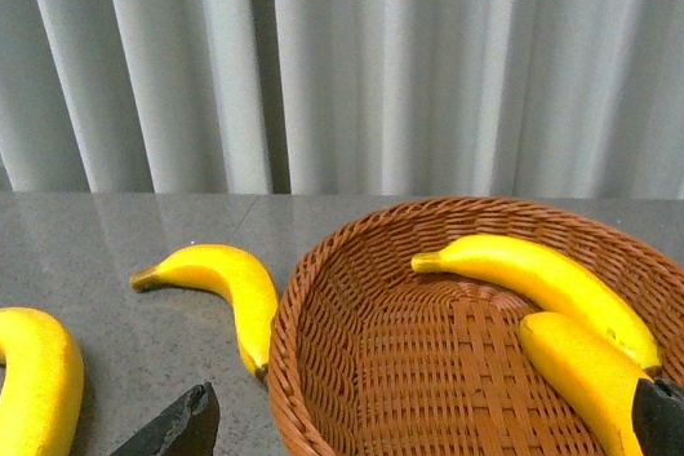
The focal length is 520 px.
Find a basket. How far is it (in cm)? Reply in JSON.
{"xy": [414, 415], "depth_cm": 29.9}
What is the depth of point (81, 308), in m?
0.419
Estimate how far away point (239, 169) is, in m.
0.644
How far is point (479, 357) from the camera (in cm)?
34.6
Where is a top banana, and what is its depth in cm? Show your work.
Pixel: (524, 266)
Opposite edges: (449, 245), (649, 331)
Size in pixels = sqrt((649 - 449)**2 + (331 - 245)**2) = 218 px
True size ~ 15.9 cm
Distance from the camera = focal length * true size / size in pixels = 520 * 15.9 / 218 = 37.9 cm
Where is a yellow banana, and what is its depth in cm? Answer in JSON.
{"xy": [30, 434], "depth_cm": 25.9}
